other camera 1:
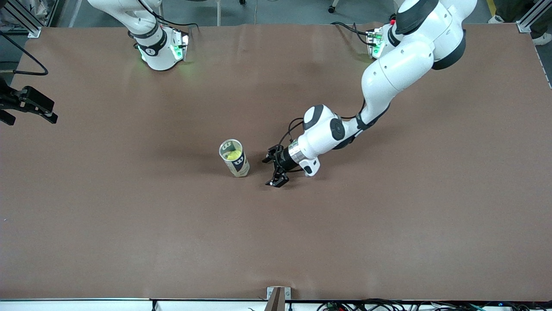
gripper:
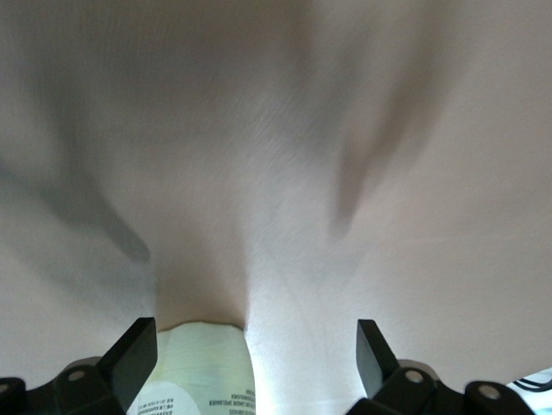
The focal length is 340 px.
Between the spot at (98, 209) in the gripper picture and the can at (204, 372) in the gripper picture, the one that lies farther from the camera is the can at (204, 372) in the gripper picture.
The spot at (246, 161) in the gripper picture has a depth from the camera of 11.6 centimetres.
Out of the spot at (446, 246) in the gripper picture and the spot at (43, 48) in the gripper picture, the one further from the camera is the spot at (446, 246) in the gripper picture.
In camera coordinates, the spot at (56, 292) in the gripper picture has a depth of 17.2 centimetres.
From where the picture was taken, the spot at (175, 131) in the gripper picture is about 10.4 centimetres away.
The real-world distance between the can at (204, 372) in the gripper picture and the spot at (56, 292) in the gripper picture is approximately 8.9 centimetres.
